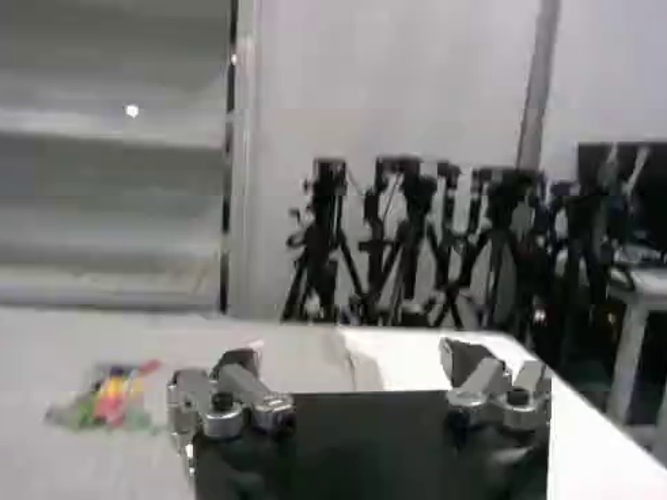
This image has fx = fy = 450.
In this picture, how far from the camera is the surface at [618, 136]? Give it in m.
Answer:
1.78
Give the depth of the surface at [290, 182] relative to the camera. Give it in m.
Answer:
1.61
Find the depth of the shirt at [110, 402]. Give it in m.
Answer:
0.45
